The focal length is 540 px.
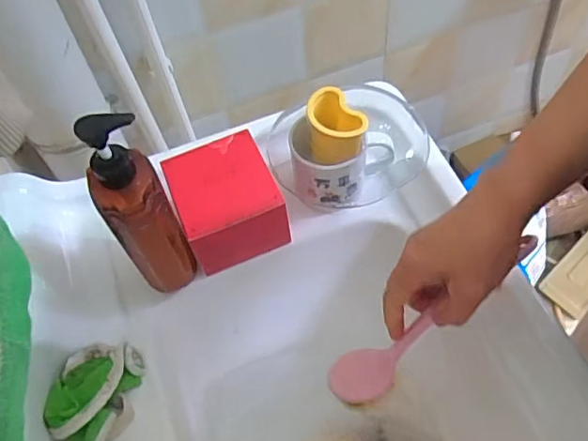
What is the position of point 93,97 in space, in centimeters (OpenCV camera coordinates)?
(-25.5, -15.7, 69.2)

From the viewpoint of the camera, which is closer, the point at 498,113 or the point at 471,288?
the point at 471,288

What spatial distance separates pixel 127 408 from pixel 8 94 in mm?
295

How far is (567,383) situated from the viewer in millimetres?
492

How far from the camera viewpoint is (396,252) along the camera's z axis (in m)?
0.59

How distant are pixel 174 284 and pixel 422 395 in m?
0.27

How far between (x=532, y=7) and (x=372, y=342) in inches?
29.49

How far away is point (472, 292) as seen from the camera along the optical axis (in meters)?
0.41

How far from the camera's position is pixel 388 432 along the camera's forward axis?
0.55 meters

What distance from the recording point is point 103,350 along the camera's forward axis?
510mm

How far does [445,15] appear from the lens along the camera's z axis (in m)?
0.95

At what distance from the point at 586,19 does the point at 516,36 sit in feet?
0.53

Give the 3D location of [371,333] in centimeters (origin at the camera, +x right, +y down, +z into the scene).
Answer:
(8.8, 12.8, 61.5)

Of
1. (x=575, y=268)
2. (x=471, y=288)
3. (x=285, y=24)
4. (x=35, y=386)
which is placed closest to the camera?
(x=471, y=288)

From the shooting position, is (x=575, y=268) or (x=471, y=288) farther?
(x=575, y=268)

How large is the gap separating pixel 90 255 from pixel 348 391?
306 mm

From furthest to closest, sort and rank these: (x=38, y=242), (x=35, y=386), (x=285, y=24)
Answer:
1. (x=285, y=24)
2. (x=38, y=242)
3. (x=35, y=386)

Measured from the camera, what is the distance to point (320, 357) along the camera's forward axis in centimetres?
61.5

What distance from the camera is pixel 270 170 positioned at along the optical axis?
557 mm

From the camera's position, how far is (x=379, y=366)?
48.0 centimetres

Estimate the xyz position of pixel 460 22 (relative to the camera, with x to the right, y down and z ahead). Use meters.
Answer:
(0.300, -0.356, 0.979)

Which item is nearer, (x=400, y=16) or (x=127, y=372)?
(x=127, y=372)

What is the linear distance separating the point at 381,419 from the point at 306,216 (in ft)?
0.74
